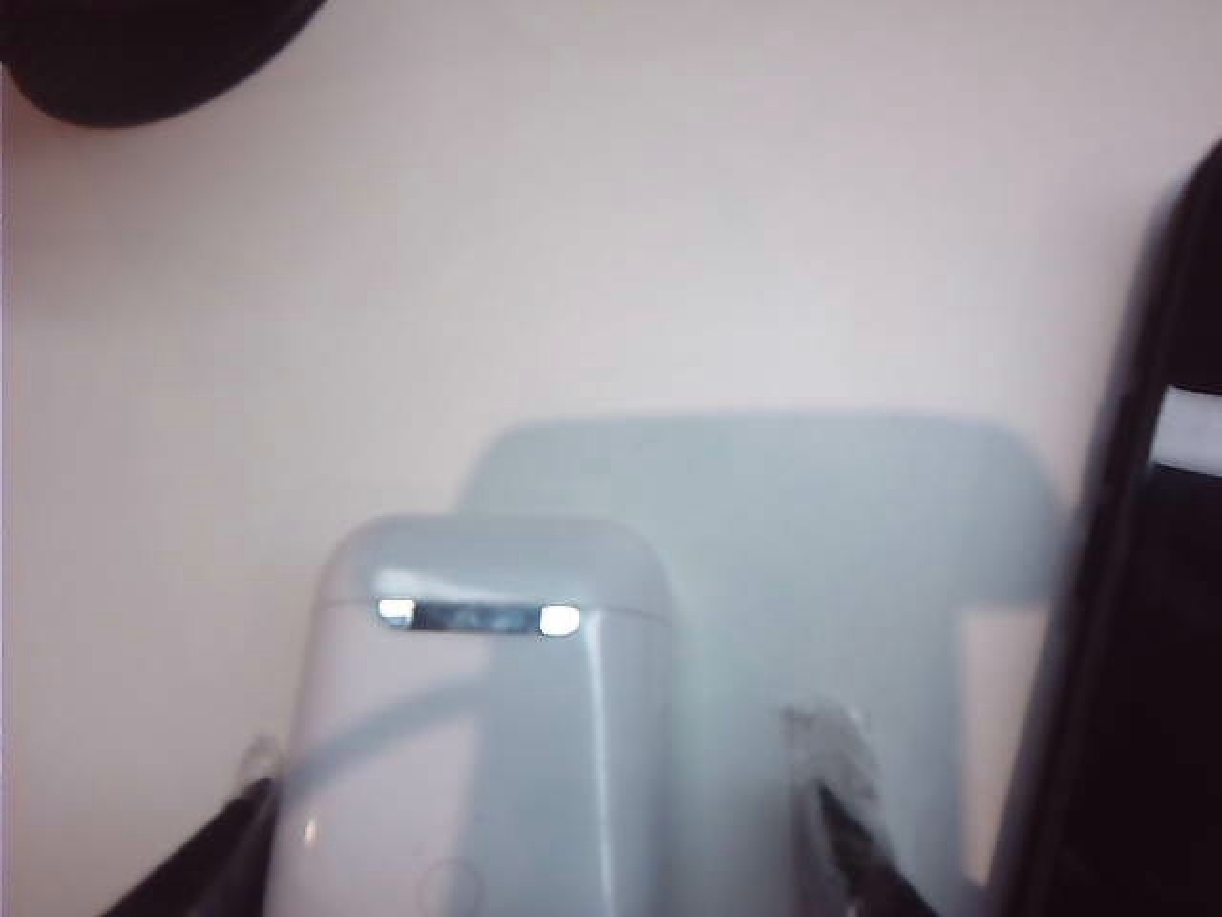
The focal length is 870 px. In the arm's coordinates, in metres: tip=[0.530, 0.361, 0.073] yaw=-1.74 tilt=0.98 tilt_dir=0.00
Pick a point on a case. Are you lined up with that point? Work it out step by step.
Case: at (487, 734)
Spot straight below the gripper: (540, 793)
Error right in the picture ≈ -0.005 m
Error up in the picture ≈ 0.005 m
Picture right, in the arm's axes = (cos(yaw), sin(yaw)) = (cos(-1.74), sin(-1.74)) = (-0.168, -0.986)
Picture up, in the arm's axes = (-sin(yaw), cos(yaw)) = (0.986, -0.168)
Move = error right × picture right + error up × picture up = -0.005 × (-0.168, -0.986) + 0.005 × (0.986, -0.168) = (0.006, 0.004) m
Target = tip + move = (0.530, 0.361) + (0.006, 0.004) = (0.536, 0.365) m
Distance to move = √(0.006² + 0.004²) = 0.007 m
Lined up (within 0.02 m)? 0.007 < 0.02, so yes
